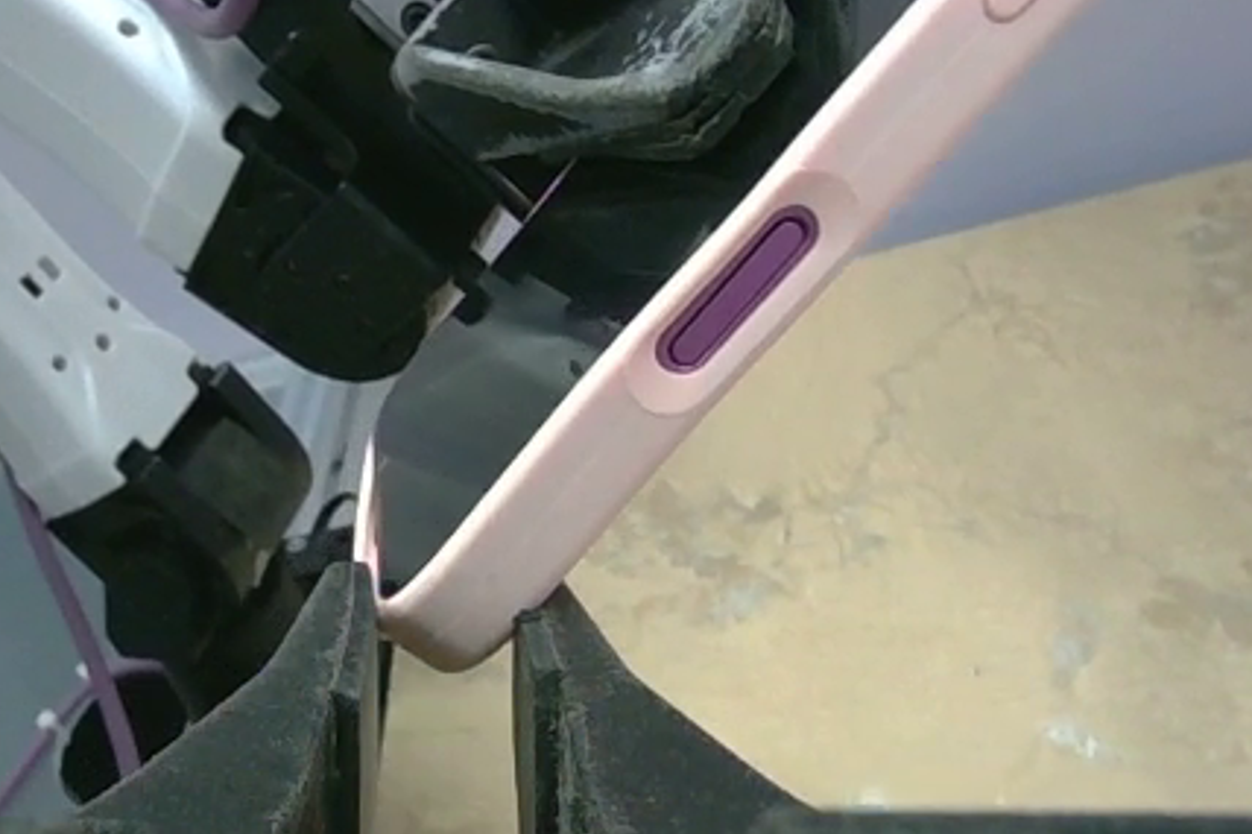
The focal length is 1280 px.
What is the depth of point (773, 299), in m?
0.114
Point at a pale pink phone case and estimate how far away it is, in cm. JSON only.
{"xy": [767, 253], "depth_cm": 11.3}
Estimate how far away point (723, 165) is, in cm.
14.8
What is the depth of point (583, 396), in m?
0.119
